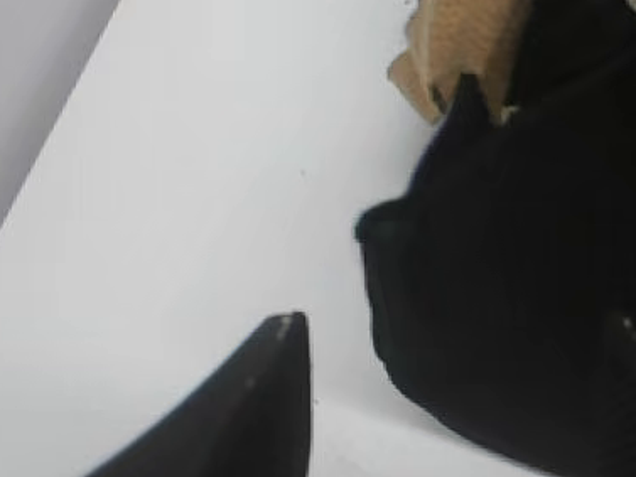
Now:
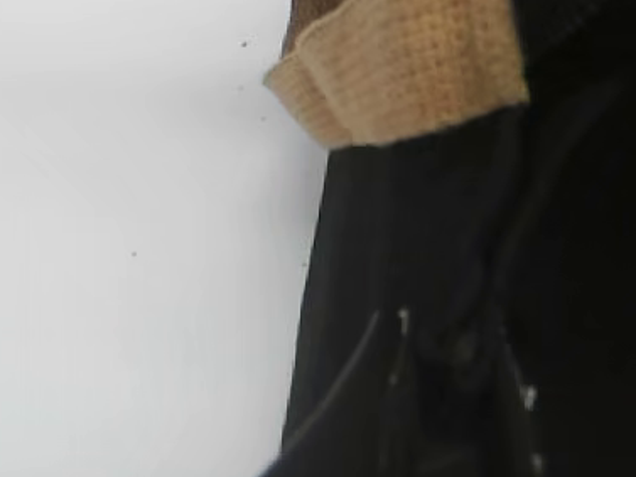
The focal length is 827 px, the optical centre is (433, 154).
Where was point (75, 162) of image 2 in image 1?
[248, 106]
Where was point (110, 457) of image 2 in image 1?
hidden
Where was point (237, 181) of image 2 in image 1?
[372, 134]
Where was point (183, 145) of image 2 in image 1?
[333, 100]
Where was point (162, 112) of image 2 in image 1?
[320, 71]
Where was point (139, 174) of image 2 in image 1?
[296, 121]
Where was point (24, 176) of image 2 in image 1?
[210, 114]
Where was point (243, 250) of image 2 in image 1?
[371, 191]
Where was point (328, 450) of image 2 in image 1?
on the gripper
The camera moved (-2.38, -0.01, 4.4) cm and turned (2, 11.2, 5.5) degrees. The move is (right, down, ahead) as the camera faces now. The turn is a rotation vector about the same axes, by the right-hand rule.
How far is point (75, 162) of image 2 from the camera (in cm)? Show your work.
Same point in image 1: (248, 106)
Lens distortion: small
Corrected for the turn = (248, 106) rotated by (-2, -11.2, -5.5) degrees = (66, 160)
Shift in x = 66 − 75 = -9 px, too small to triangulate
Depth ≈ 31.0 cm
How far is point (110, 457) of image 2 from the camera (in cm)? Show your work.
Same point in image 1: hidden, so can't triangulate
Depth ≈ 25.8 cm
